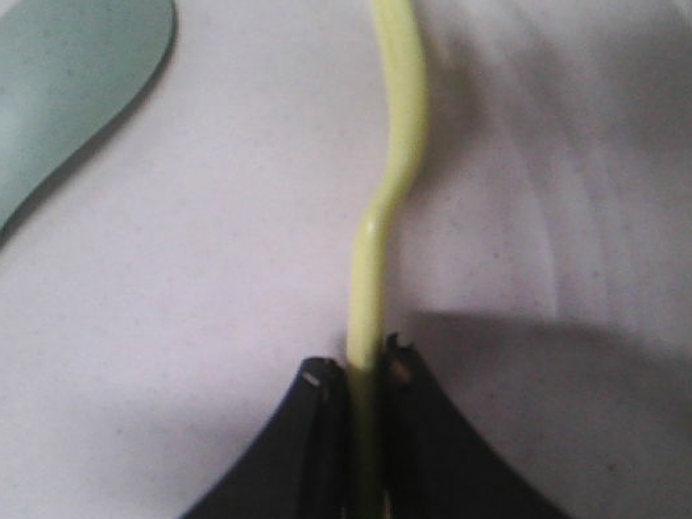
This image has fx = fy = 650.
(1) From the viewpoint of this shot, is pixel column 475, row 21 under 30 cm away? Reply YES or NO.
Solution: YES
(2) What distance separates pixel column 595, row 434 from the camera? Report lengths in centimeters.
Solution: Pixel column 595, row 434 sits about 12.4 cm away.
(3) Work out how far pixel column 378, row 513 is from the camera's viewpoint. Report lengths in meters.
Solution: Close to 0.112 m.
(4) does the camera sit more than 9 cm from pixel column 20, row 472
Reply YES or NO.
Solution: YES
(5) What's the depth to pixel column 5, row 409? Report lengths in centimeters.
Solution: Roughly 14.7 cm from the viewpoint.
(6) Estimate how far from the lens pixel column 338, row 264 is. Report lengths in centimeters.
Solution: I'd estimate 13.8 cm.
